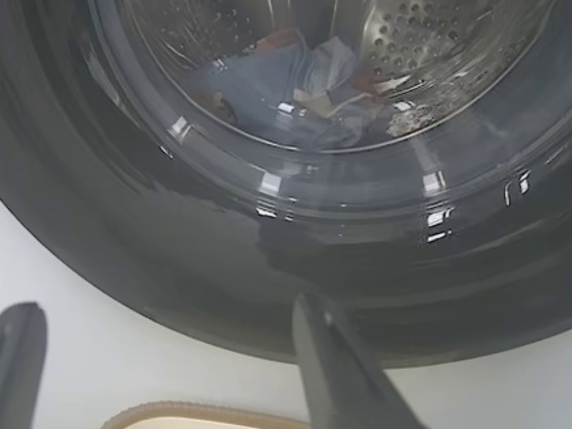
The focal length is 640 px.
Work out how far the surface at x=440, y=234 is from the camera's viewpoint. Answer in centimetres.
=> 41.3 cm
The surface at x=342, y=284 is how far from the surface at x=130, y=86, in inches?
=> 7.2 in
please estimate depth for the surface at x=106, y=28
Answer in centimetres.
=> 36.6 cm
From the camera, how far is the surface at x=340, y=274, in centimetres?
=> 41.5 cm
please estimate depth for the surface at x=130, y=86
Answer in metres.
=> 0.381 m
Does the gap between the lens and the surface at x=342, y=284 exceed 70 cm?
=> no
